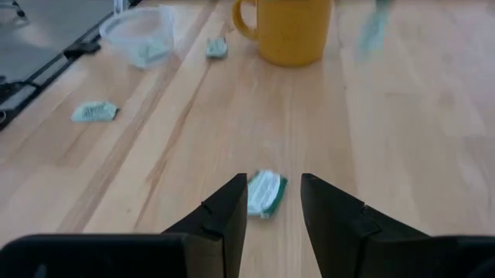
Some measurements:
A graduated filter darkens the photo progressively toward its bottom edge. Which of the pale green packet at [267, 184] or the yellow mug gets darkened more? the pale green packet
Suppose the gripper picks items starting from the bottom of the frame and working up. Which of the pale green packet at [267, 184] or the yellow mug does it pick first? the pale green packet
